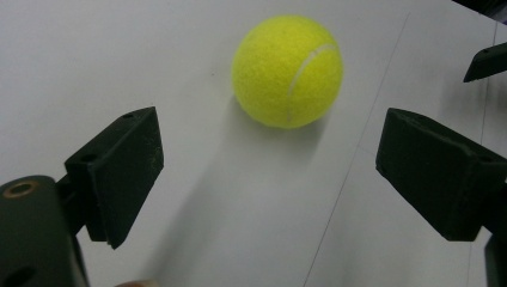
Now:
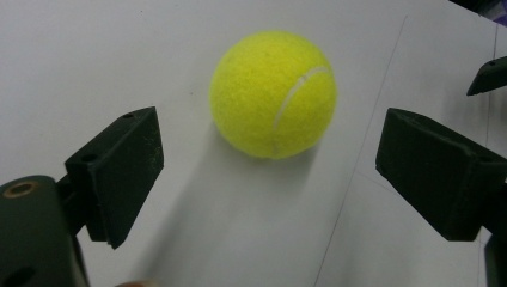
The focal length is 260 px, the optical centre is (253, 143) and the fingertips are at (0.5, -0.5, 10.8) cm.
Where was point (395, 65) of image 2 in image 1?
[397, 56]
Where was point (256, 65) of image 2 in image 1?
[274, 41]
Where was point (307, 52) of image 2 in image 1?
[318, 31]
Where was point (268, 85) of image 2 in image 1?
[284, 57]
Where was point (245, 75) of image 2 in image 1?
[265, 50]
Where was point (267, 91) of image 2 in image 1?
[283, 62]
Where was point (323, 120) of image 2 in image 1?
[331, 90]
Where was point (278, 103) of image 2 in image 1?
[292, 73]
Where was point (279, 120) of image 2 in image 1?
[293, 87]
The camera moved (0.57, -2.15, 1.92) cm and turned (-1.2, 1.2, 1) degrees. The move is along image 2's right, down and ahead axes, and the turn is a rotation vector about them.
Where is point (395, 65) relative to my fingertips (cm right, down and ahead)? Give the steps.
In image 1: (397, 56)
Lens distortion: small
Corrected for the turn = (397, 56) rotated by (1.2, -1.2, -1) degrees = (389, 48)
Shift in y = 48 − 65 = -17 px
Pixels from centre = 48 − 143 = -95 px
Depth = (focal length × move down − pixels from centre × move ahead) ÷ shift = (260 × (-2.15) − (-95) × 1.92) ÷ (-17) = (-559 − (-182.4)) ÷ (-17) = -376.6 ÷ (-17) = 22.2 cm
Right of the camera ≈ 12.2 cm
Down from the camera ≈ -6.8 cm
From the fingertips = (right, down, depth) − fingertips = (12.2, -6.8, 22.2) − (0.5, -0.5, 10.8) = (11.7, -6.3, 11.4) cm
Between the fingers? no
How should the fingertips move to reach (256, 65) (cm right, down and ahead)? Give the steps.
In image 1: (274, 41)
Lens distortion: small
Corrected for the turn = (274, 41) rotated by (1.2, -1.2, -1) degrees = (267, 35)
Shift in y = 35 − 65 = -30 px
Pixels from centre = 35 − 143 = -108 px
Depth = (focal length × move down − pixels from centre × move ahead) ÷ shift = (260 × (-2.15) − (-108) × 1.92) ÷ (-30) = (-559 − (-207.36)) ÷ (-30) = -351.64 ÷ (-30) = 11.7 cm
Right of the camera = (x − centre x) × depth ÷ focal length = (256 − 253) × 11.7 ÷ 260 = 0.1 cm
Down from the camera = (y − centre y) × depth ÷ focal length = (65 − 143) × 11.7 ÷ 260 = -3.5 cm
From the fingertips = (right, down, depth) − fingertips = (0.1, -3.5, 11.7) − (0.5, -0.5, 10.8) = (-0.4, -3.0, 0.9) cm
Between the fingers? no
